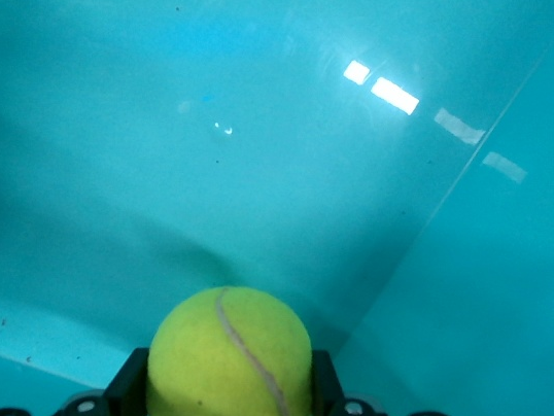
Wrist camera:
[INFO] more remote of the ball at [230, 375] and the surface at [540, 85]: surface at [540, 85]
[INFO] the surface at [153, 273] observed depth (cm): 18
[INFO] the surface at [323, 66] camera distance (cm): 16
